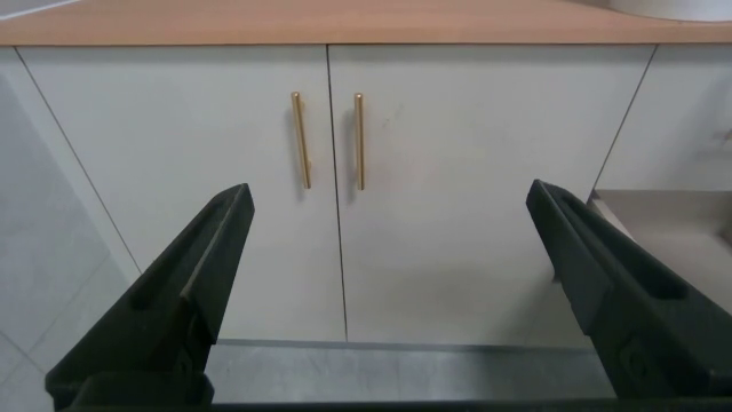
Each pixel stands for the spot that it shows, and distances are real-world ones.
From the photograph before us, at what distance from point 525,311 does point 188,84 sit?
2.461 feet

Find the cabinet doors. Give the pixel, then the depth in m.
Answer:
(343, 183), 0.588 m

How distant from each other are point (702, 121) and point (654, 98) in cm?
8.9

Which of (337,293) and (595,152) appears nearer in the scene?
(595,152)

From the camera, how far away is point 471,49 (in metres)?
0.456

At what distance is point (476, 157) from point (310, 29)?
29.1 cm

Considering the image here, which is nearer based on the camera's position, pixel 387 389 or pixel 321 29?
pixel 321 29

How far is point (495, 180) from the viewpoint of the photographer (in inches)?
22.86

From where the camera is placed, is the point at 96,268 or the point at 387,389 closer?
the point at 96,268

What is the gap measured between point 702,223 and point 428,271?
0.582 m

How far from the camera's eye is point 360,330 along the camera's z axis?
2.760 ft

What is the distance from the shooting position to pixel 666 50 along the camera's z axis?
1.493 ft

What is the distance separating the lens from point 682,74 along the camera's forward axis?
47.6 centimetres

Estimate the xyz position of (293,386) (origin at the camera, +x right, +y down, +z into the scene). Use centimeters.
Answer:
(-17.1, 42.5, 90.0)

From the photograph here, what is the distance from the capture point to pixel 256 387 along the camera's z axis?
89.7 cm

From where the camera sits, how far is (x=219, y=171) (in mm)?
572

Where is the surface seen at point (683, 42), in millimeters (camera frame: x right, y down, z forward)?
(383, -201, 444)

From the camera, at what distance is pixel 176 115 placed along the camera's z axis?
0.515 meters
